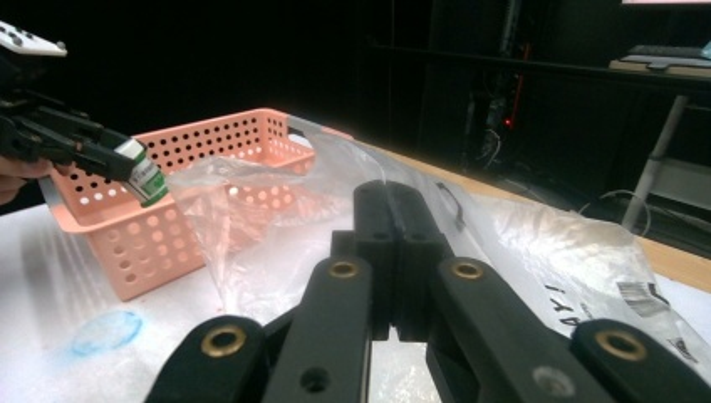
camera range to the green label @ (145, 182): 331 mm
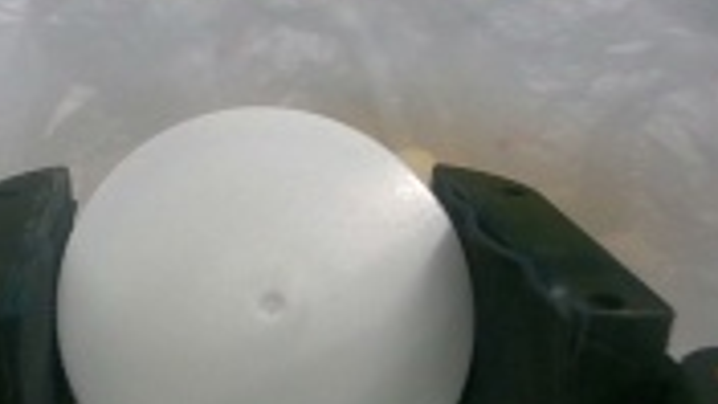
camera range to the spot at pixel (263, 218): 78 mm
